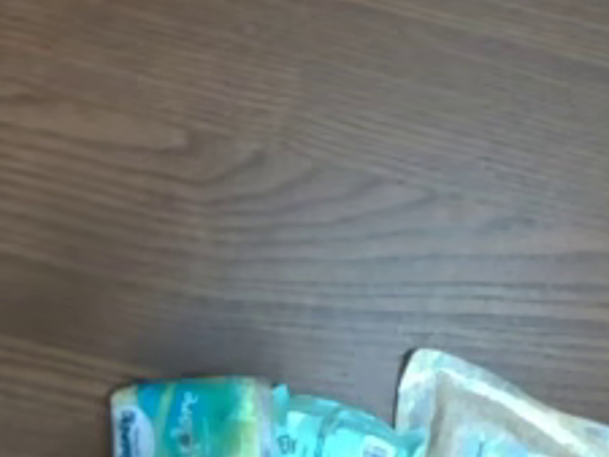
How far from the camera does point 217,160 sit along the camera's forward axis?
45.9cm

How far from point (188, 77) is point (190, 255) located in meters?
0.093

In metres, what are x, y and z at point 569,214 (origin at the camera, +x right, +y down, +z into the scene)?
(0.142, -0.007, 0.472)

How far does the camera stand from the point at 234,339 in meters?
0.446

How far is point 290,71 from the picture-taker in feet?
1.538

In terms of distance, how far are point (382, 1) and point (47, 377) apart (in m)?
0.262

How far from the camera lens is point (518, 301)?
1.517 ft

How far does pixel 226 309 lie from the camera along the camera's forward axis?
1.470ft

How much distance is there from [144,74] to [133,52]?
0.013m

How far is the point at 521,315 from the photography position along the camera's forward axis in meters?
0.462

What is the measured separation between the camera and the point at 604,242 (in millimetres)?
471

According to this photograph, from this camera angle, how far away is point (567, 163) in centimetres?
47.5

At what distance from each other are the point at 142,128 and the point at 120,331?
10.4 centimetres

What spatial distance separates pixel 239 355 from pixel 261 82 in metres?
0.142

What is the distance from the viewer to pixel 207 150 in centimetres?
45.9

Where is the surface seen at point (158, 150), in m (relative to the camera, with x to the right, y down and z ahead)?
(-0.075, -0.039, 0.457)

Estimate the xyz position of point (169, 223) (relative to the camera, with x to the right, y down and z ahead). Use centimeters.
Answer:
(-6.9, -0.2, 45.2)

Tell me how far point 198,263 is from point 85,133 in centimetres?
8.8
